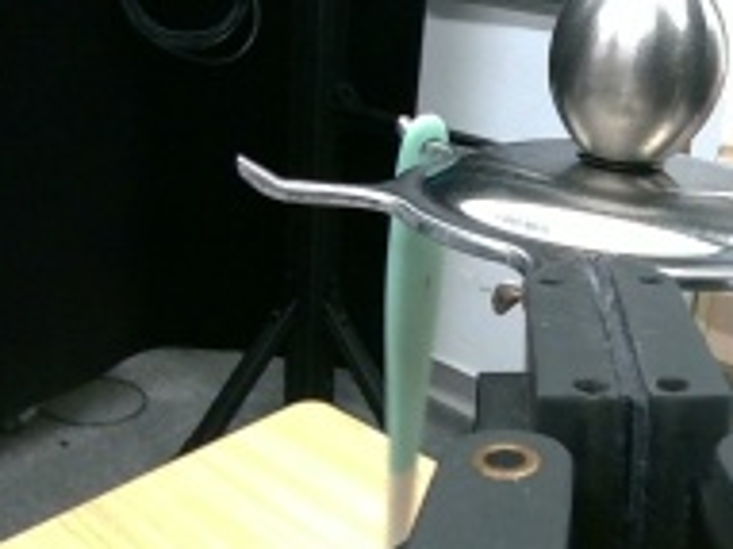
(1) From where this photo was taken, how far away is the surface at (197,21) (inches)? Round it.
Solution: That's 64 inches.
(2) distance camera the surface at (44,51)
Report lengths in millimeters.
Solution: It's roughly 1472 millimeters from the lens.
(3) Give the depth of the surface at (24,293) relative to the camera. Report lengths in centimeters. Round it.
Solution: 161 centimeters, roughly.
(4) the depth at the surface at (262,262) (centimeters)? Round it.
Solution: Approximately 188 centimeters.
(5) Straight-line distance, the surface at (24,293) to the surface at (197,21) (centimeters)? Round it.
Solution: ~58 centimeters
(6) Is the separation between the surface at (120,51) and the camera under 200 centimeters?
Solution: Yes.
